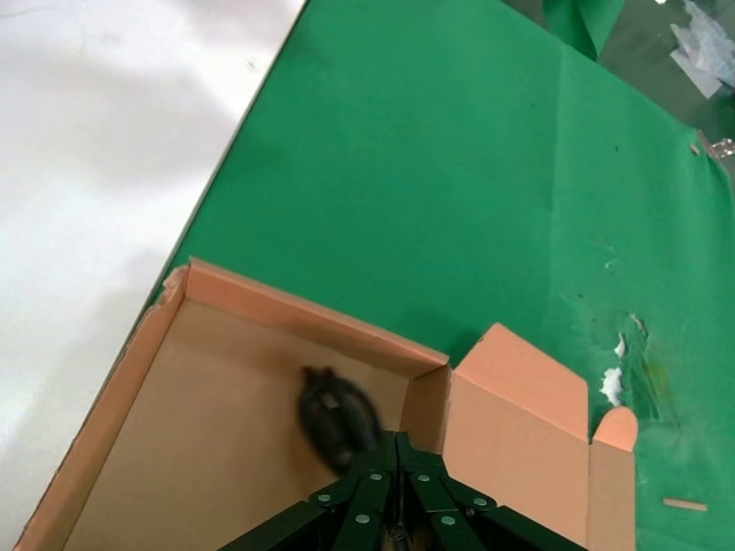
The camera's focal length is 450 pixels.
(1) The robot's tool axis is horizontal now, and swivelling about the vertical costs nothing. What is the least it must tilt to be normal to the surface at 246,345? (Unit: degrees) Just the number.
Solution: 88
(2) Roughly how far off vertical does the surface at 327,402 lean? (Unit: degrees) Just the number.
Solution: 82
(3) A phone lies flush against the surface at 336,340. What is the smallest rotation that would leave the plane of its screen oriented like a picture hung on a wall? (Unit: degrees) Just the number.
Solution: 5
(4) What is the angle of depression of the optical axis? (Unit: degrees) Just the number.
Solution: 60
